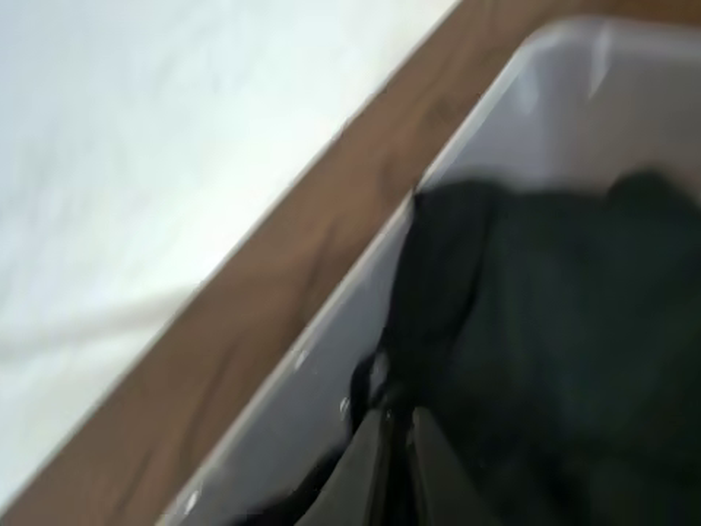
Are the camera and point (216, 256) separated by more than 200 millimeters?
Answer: yes
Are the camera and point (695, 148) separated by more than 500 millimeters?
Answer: no
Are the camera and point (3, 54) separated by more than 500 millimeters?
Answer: no
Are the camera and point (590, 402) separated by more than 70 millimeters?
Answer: yes
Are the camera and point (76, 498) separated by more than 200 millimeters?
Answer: yes
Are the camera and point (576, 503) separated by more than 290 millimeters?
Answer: no
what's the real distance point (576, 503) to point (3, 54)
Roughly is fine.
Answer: about 318 millimeters
